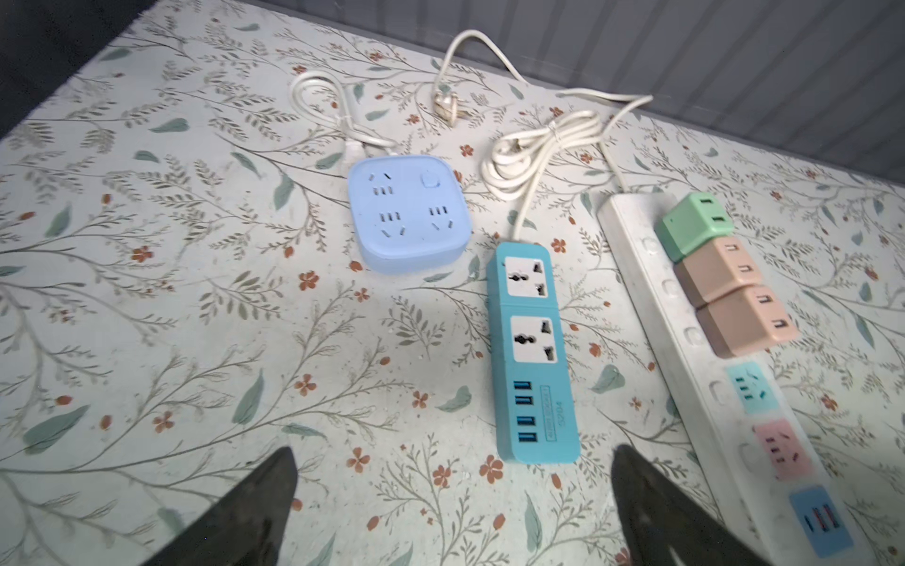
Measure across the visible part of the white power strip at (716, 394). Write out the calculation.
Real size ≈ 8.5 cm
Edges: (680, 414), (769, 366)
Size in pixels = √((769 - 680)² + (414 - 366)²) = 101 px
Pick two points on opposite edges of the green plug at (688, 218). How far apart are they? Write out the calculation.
Real size ≈ 3.9 cm
Edges: (679, 202), (703, 244)
Size in pixels = √((703 - 679)² + (244 - 202)²) = 48 px
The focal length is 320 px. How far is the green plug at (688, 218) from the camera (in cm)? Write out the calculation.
Depth = focal length · real size / size in pixels = 320 · 3.9 / 48 = 26.0 cm
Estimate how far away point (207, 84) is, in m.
0.336
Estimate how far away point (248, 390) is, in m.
0.224
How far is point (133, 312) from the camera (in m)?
0.233
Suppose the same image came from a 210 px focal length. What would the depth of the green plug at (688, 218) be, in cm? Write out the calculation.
Depth = focal length · real size / size in pixels = 210 · 3.9 / 48 = 17.1 cm
